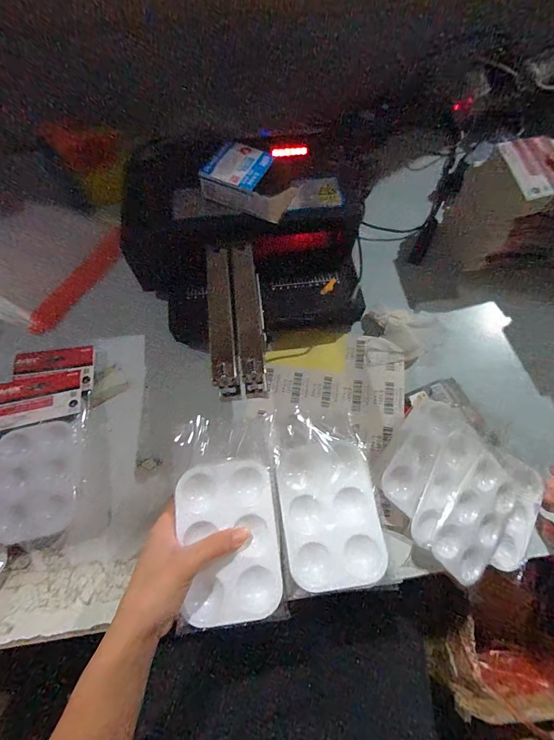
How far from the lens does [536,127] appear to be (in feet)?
2.004

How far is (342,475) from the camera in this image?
1.073 feet

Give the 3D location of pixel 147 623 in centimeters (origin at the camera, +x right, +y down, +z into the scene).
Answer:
(-9.6, 18.7, 25.2)

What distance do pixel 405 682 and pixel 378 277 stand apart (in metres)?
0.502

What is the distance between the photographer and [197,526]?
30.1cm

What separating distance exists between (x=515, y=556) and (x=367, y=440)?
0.194 metres

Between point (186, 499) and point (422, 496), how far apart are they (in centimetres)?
23.5

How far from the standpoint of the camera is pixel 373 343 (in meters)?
0.476

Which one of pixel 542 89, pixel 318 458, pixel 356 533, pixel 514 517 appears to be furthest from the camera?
pixel 542 89

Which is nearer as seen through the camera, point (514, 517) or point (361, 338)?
point (514, 517)

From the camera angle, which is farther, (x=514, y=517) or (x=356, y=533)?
(x=514, y=517)

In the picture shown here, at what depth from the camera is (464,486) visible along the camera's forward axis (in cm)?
35.3

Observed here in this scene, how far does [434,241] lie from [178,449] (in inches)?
19.70

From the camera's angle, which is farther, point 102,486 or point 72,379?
point 72,379

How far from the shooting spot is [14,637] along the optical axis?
1.139 ft

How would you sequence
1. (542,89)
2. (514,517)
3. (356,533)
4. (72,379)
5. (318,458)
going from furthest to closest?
(542,89)
(72,379)
(514,517)
(318,458)
(356,533)

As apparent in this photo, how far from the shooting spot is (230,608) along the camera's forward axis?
0.278 m

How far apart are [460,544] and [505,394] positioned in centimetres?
21.3

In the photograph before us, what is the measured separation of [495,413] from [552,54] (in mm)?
605

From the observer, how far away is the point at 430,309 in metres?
0.506

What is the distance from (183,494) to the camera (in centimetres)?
31.0

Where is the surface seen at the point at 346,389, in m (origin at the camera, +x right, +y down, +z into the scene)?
(0.092, 0.025, 0.454)

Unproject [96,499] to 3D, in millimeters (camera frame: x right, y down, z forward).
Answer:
(-212, 151, 400)
